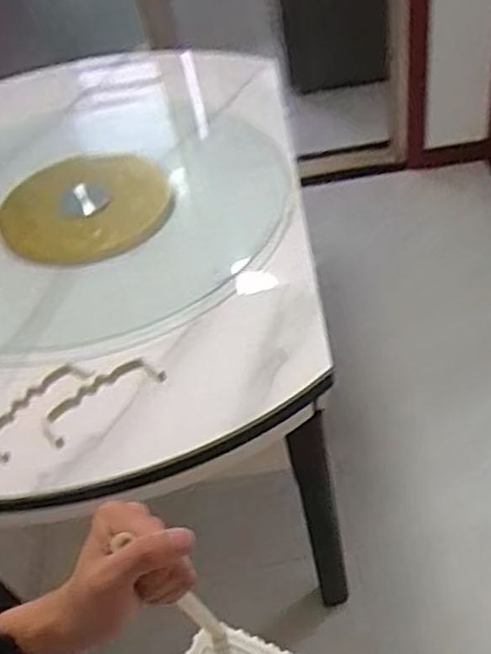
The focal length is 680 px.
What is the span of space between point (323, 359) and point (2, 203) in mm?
747

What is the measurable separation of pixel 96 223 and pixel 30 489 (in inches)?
23.93

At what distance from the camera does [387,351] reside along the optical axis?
2.355 m

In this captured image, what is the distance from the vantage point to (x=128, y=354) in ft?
3.624

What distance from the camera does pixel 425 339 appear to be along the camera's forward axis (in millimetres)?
2331

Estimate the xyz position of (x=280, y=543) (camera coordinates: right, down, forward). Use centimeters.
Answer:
(9.0, 56.8, 168.3)

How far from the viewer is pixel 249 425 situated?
3.192ft

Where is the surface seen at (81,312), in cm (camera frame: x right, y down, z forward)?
(-26.3, -0.9, 118.7)

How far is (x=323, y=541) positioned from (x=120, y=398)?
2.130 ft

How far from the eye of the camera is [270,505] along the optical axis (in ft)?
5.548

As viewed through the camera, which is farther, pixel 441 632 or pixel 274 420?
pixel 441 632

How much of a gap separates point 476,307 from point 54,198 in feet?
4.768

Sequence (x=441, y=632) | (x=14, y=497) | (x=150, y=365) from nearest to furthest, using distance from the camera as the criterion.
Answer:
(x=14, y=497) → (x=150, y=365) → (x=441, y=632)

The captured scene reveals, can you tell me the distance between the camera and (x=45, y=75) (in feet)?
6.951

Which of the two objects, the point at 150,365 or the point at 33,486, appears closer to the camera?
the point at 33,486

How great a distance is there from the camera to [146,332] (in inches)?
44.49

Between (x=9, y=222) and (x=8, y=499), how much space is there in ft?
2.095

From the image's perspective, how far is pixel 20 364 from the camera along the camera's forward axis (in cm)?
113.7

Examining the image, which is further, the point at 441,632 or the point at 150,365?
the point at 441,632

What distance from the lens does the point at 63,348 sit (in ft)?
3.718

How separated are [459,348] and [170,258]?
1.286 meters

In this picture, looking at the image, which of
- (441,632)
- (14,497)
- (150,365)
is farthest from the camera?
(441,632)

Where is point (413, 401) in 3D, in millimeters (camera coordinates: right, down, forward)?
(549, 251, 2149)
